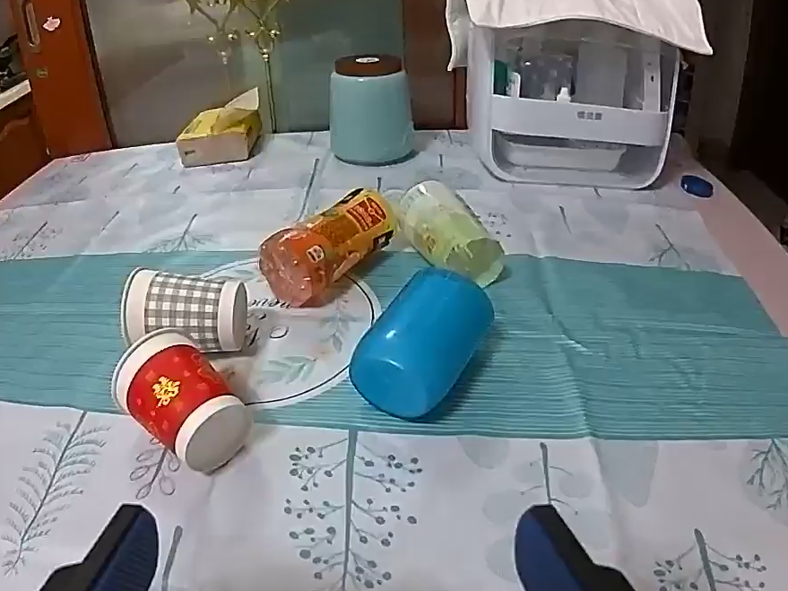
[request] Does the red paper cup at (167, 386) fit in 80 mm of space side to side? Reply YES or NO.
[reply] YES.
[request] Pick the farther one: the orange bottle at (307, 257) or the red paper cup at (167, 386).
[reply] The orange bottle.
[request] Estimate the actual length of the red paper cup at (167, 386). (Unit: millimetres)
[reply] 97 mm.
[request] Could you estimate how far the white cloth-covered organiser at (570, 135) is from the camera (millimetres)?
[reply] 559 mm.
